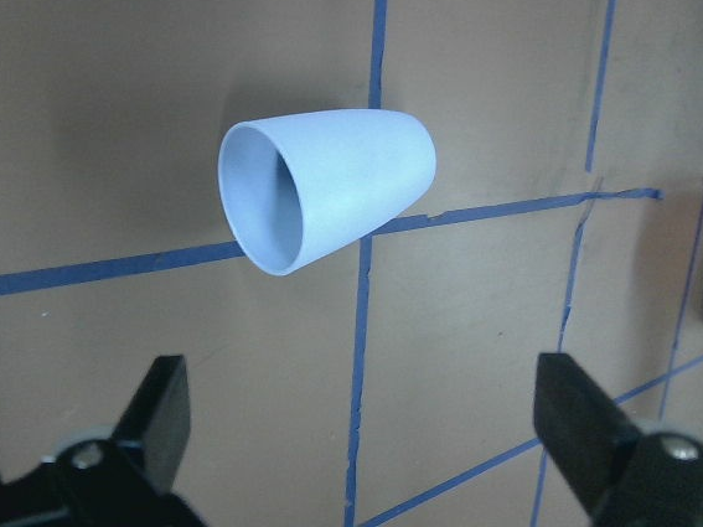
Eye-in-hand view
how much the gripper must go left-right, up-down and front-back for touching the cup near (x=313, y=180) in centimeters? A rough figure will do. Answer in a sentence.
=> Your fingertips get to the cup near (x=313, y=180) if you move the hand 2 cm to the left, 4 cm up and 12 cm forward.
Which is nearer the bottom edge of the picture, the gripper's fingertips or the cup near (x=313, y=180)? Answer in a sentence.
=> The gripper's fingertips are nearer the bottom of the picture than the cup near (x=313, y=180).
